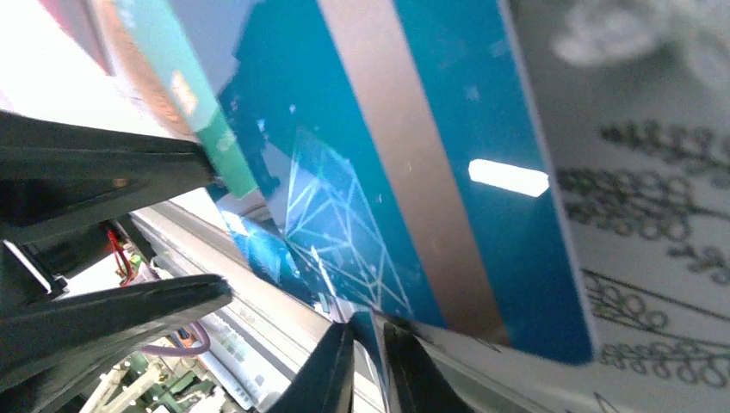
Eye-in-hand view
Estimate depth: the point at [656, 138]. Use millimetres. 29 millimetres
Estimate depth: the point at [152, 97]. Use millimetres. 102 millimetres
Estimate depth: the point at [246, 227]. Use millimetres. 109 millimetres
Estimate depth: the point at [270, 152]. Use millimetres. 70 millimetres
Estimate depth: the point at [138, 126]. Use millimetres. 129 millimetres
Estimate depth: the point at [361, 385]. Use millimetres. 124 millimetres
